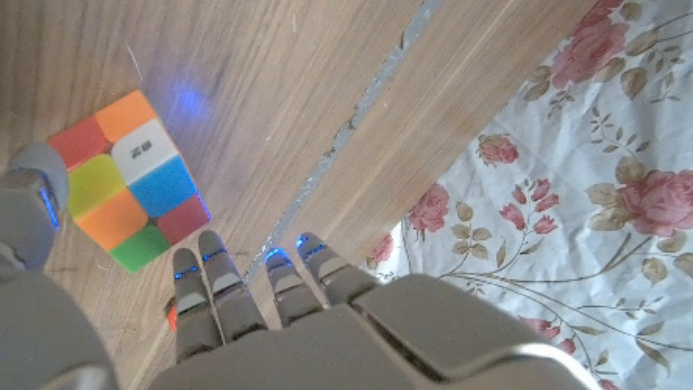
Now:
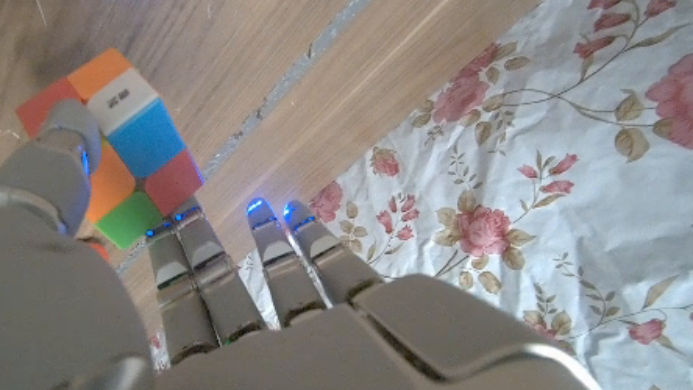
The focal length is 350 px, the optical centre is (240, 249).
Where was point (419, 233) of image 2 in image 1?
[565, 221]
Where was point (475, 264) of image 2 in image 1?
[664, 246]
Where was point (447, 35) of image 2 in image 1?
out of view
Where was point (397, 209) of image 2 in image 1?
[526, 199]
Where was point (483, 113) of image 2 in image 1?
[628, 59]
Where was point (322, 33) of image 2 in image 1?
[414, 18]
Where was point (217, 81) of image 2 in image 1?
[306, 99]
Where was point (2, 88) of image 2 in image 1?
hidden
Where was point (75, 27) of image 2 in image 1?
[167, 75]
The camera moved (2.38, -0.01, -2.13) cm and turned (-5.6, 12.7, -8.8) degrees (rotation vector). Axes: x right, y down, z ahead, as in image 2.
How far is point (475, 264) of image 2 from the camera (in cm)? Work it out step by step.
Same point in image 1: (664, 246)
Lens distortion: small
With the camera's turn undone = (664, 246) rotated by (5.6, -12.7, 8.8) degrees = (509, 263)
Parallax in x = 509 − 475 = 34 px
Pixels from centre = 509 − 240 = 269 px
Depth = (focal length × move right − pixels from centre × move ahead) ÷ parallax = (350 × 2.38 − 269 × (-2.13)) ÷ 34 = (833 − (-572.97)) ÷ 34 = 1405.97 ÷ 34 = 41.4 cm
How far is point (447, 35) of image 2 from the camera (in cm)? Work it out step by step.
Same point in image 1: out of view, so can't triangulate
Estimated depth ≈ 35.2 cm
